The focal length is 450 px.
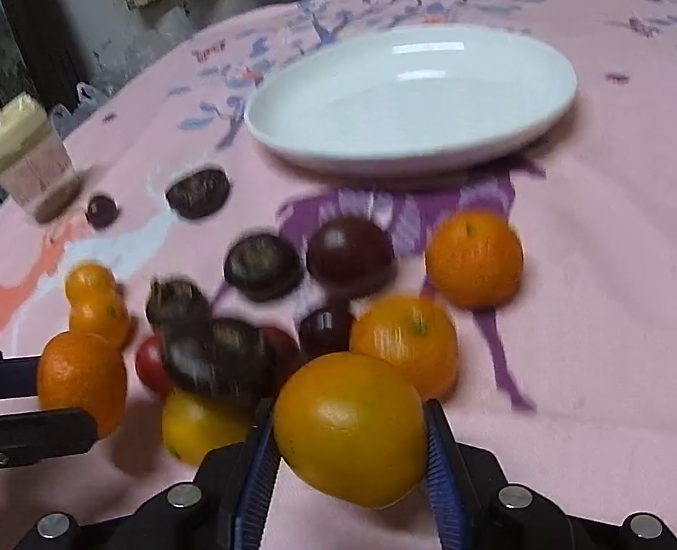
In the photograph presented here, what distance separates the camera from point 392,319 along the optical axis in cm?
15.9

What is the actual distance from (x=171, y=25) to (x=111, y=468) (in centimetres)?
149.8

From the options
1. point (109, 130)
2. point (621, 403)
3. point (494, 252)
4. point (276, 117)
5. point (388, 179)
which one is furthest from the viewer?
point (109, 130)

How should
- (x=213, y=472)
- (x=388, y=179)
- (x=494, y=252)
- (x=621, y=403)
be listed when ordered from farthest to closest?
(x=388, y=179) → (x=494, y=252) → (x=621, y=403) → (x=213, y=472)

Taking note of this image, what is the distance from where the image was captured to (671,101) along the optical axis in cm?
26.8

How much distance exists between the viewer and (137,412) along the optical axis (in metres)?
0.201

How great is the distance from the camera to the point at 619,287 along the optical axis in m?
0.179

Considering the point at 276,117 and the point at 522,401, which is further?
the point at 276,117

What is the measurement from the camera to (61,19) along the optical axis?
50.08 inches

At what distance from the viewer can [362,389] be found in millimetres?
100

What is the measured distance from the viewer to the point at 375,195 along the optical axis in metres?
0.266

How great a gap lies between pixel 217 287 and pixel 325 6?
60.8 centimetres

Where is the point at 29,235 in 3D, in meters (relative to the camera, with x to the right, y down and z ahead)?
(-0.323, -0.045, 0.389)

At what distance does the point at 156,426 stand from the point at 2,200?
2423 mm

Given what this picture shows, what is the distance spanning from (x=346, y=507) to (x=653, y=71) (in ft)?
1.397

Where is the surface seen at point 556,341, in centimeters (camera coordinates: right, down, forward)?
(9.1, 2.7, 17.1)

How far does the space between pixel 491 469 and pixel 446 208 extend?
0.181 meters

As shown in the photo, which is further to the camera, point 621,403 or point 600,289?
point 600,289

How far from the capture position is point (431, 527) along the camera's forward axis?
0.133m

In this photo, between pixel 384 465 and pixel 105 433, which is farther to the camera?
pixel 105 433

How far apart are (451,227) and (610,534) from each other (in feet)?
0.477

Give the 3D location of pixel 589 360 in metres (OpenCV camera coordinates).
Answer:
(0.102, 0.034, 0.159)

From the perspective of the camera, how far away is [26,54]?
1218 millimetres
